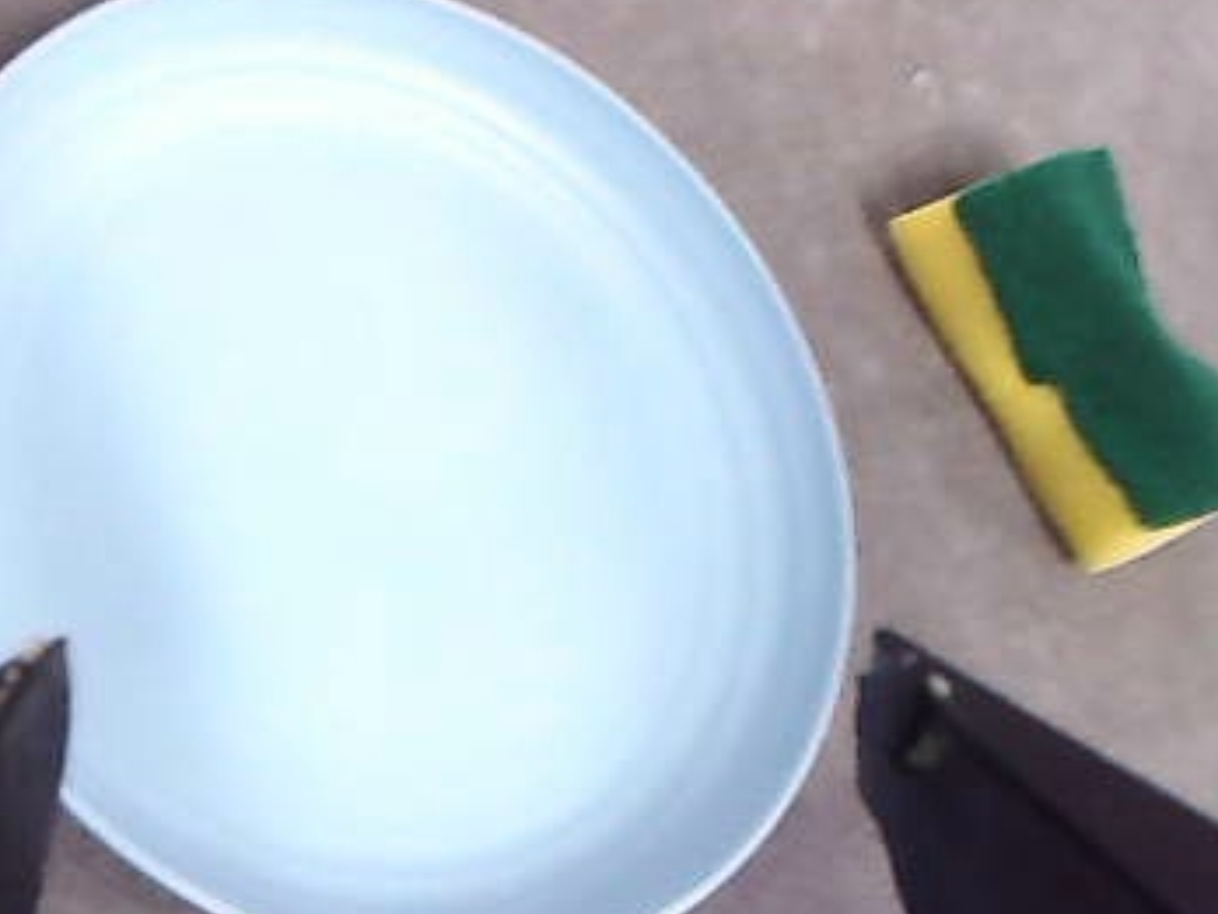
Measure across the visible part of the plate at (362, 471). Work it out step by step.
Actual span ≈ 19.9 cm
Edges: (29, 50), (707, 893)
Span in the image = √((707 − 29)² + (893 − 50)²) = 1082 px
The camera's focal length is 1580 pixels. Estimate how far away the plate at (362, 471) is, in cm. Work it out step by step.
Depth = focal length × actual span / span in the image = 1580 × 19.9 / 1082 = 29.1 cm
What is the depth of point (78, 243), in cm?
30.8
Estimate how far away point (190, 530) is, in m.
0.296
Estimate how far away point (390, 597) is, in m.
0.310
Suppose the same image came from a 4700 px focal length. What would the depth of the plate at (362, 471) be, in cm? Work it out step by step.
Depth = focal length × actual span / span in the image = 4700 × 19.9 / 1082 = 86.4 cm
